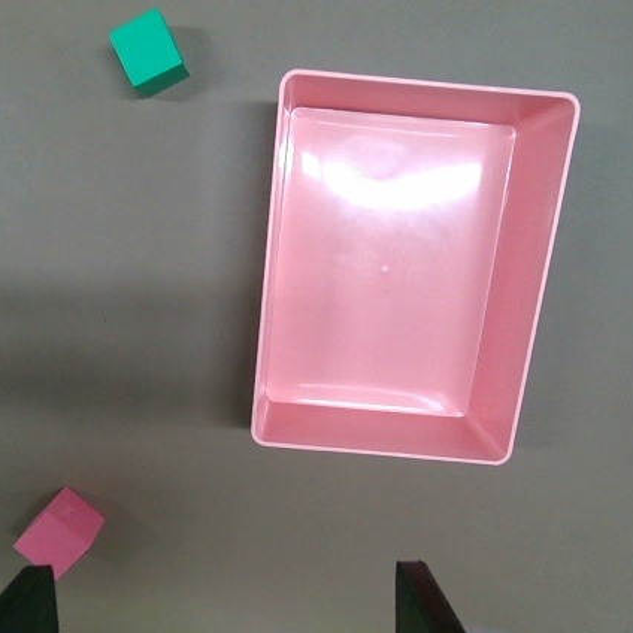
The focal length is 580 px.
How far forward, along the gripper's axis, is the tray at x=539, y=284 from the tips of the jaws? In mm, please.

Something like 343 millimeters.

For the fingers to point straight at the tray, how much horizontal and vertical travel is needed? In mm, please.

Shift it 252 millimeters to the right and 86 millimeters up.

